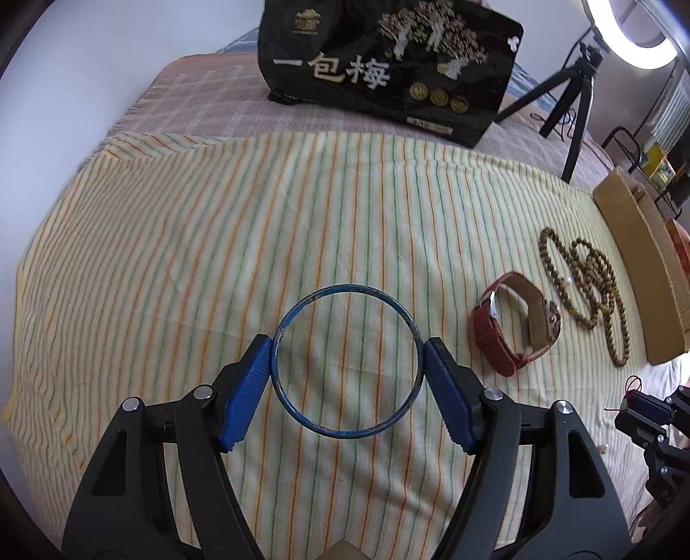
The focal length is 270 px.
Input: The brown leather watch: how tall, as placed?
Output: Approximately 22 millimeters
